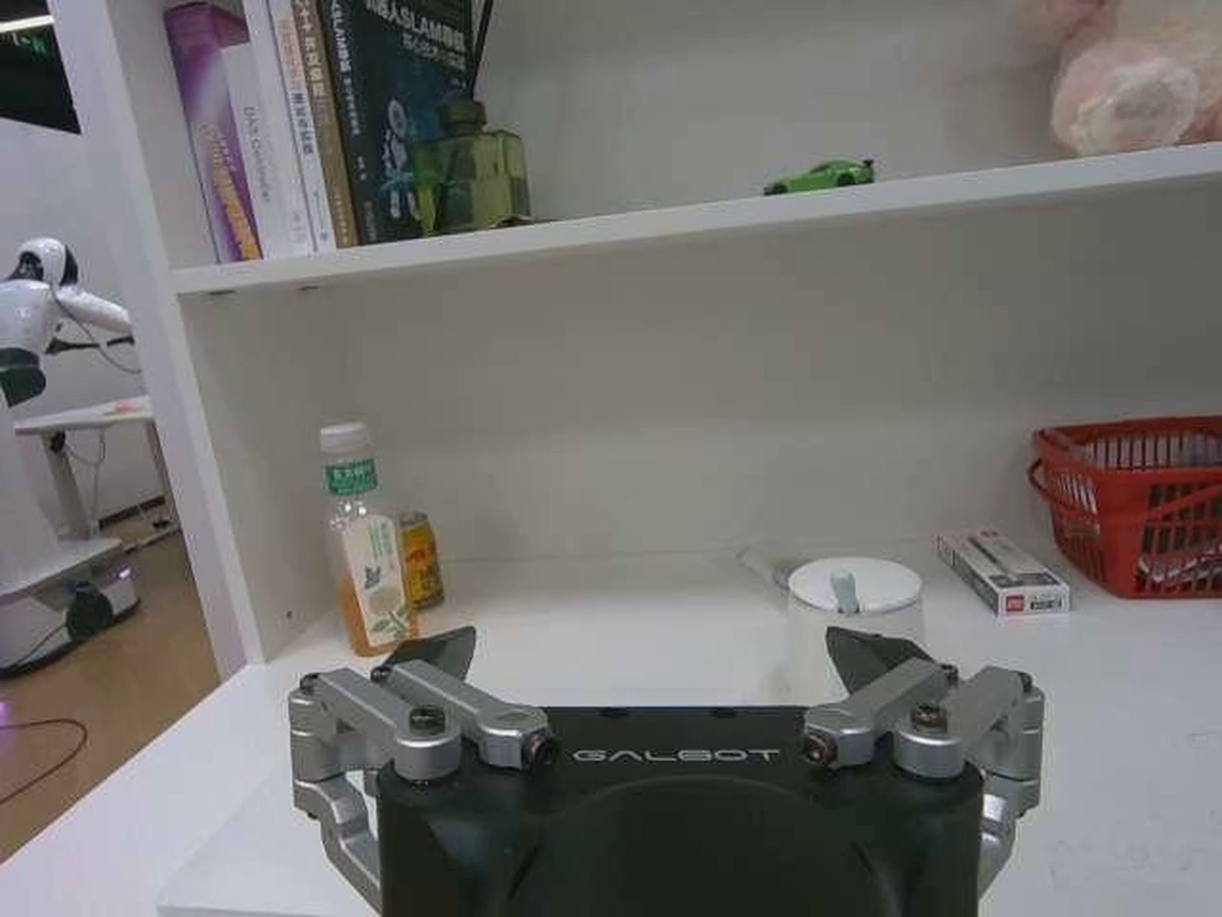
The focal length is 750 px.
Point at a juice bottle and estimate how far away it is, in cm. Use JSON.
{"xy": [363, 533], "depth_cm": 64.0}
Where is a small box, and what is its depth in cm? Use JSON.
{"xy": [1003, 574], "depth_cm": 64.2}
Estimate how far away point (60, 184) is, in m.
4.076
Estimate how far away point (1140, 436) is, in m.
0.722
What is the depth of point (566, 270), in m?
0.775
